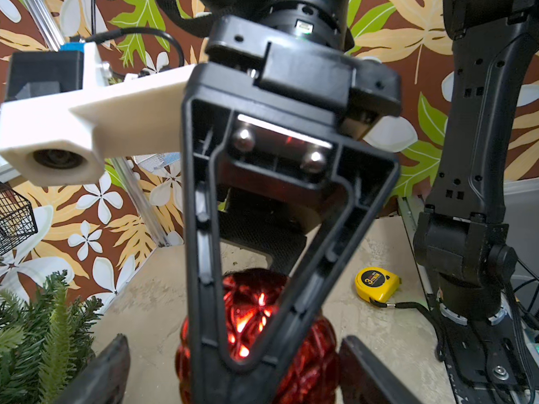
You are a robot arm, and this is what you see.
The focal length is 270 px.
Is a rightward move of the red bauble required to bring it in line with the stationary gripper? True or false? False.
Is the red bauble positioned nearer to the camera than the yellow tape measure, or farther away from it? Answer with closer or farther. Closer.
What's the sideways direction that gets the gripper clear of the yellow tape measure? Left.
